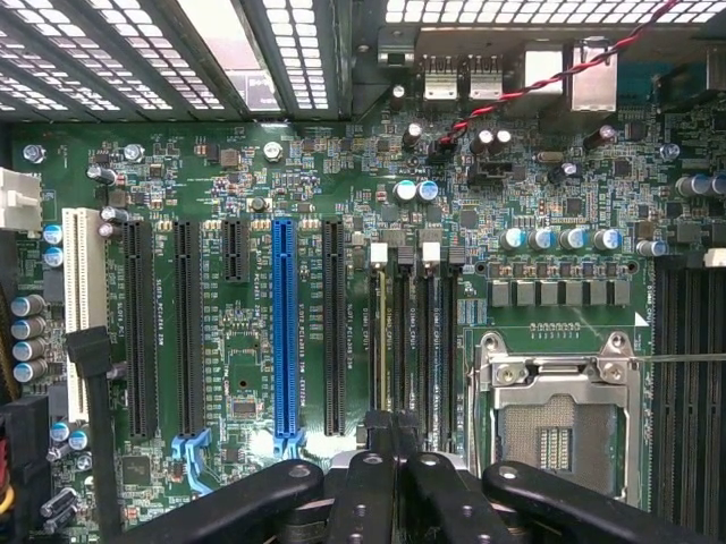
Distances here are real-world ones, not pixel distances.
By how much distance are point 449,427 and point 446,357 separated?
0.031 meters

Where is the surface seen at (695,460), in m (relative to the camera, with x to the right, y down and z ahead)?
(0.148, 0.081, 0.196)

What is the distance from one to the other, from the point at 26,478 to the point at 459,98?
0.762 feet

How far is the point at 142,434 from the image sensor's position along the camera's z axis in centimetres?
18.5

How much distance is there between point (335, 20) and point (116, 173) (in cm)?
12.6

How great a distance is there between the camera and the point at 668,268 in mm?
185

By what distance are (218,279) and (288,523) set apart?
12.4cm

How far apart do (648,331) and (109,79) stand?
0.234m

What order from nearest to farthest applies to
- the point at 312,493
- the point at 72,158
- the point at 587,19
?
the point at 312,493 < the point at 587,19 < the point at 72,158

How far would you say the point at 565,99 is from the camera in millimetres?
166

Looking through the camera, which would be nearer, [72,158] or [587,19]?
[587,19]

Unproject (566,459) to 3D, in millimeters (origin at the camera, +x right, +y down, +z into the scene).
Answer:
(90, 80, 194)

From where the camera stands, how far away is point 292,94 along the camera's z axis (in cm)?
16.3

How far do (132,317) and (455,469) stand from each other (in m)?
0.149

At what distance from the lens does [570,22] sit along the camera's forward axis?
15.2cm

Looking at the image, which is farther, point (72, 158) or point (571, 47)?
point (72, 158)

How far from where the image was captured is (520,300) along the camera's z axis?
18.8 cm

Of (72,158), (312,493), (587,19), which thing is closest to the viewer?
(312,493)

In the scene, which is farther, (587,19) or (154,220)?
(154,220)

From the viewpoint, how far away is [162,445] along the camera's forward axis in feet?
0.635

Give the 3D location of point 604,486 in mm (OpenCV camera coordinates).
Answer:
(107, 92, 194)

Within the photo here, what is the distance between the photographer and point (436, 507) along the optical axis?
81mm

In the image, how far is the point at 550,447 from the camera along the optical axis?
194mm
